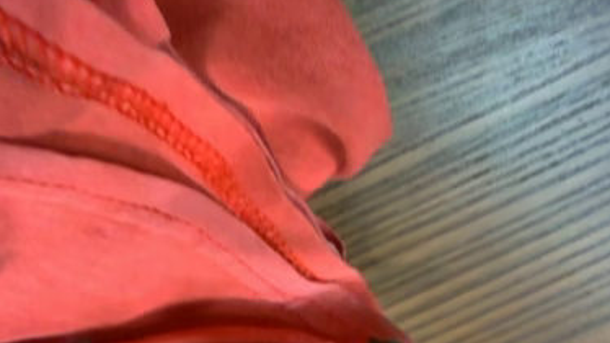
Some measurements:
1. Depth estimate for point (604, 329), please. Reply in plain English.
About 8.1 inches from the camera.
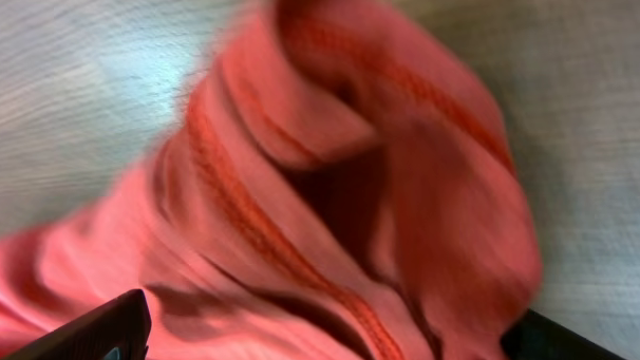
2. Depth estimate for point (25, 210), please. Reply in plain English.
About 6.2 inches from the camera.
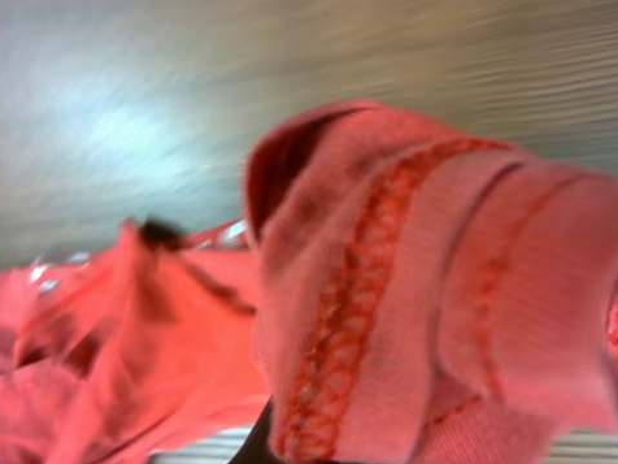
3. Depth estimate for point (136, 238), please. Reply in plain English.
About 10.8 inches from the camera.
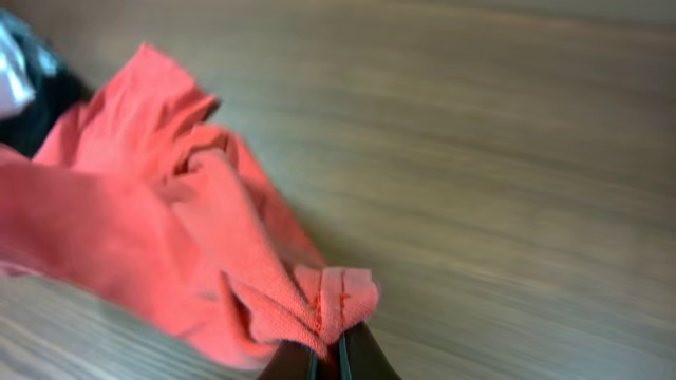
4. Depth estimate for point (446, 131), please. Reply in plain English.
About 17.1 inches from the camera.
